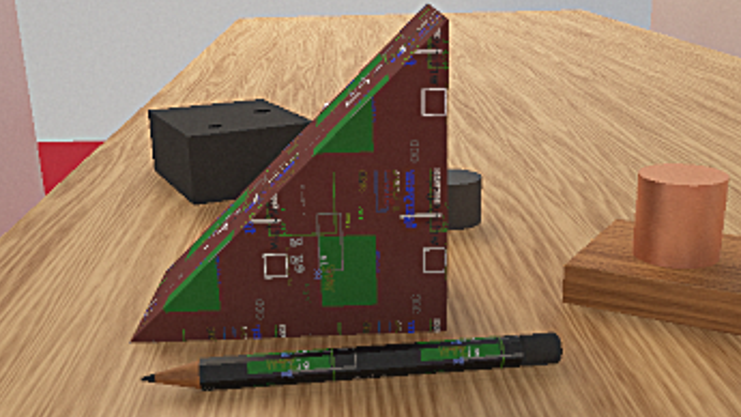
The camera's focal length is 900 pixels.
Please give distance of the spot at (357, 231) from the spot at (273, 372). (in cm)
approx. 5.4 cm
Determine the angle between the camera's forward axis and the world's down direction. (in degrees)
approx. 73 degrees
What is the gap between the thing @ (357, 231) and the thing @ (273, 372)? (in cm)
approx. 2.3 cm
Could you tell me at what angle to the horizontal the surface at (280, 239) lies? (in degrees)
approx. 90 degrees
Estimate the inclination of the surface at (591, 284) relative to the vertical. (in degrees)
approx. 0 degrees
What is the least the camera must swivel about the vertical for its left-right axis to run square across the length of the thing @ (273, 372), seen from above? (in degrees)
approx. 84 degrees
